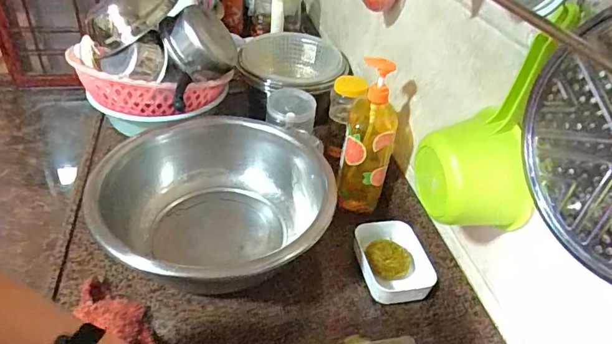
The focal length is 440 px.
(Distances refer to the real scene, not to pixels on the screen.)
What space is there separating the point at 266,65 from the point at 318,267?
69.0 centimetres

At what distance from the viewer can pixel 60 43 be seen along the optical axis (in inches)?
96.37

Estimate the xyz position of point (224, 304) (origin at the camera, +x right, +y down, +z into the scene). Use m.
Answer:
(-0.126, 0.206, 0.684)

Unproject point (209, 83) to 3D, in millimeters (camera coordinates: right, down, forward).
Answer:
(-197, -180, 894)

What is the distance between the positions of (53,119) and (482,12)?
7.953 feet

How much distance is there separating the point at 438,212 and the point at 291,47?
29.99 inches

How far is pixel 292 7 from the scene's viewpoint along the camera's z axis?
4.284 ft

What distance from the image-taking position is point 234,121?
0.856 metres

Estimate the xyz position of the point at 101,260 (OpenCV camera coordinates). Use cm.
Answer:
(-34.0, 14.7, 73.1)

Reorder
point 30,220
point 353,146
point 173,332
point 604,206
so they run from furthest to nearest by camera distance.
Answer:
1. point 30,220
2. point 353,146
3. point 173,332
4. point 604,206

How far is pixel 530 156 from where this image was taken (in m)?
0.498

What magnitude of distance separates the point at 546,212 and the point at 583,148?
86 millimetres

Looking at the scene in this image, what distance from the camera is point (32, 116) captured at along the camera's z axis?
7.878 feet

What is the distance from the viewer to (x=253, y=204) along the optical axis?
2.868 ft

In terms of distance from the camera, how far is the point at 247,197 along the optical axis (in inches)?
34.49

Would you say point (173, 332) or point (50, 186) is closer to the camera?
point (173, 332)

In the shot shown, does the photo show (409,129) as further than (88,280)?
Yes

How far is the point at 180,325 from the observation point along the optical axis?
25.66 inches

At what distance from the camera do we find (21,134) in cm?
229.2

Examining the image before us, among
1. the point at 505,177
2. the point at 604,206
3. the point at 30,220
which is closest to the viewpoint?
the point at 604,206

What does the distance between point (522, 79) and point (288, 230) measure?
494 mm

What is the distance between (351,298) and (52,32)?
2480 millimetres
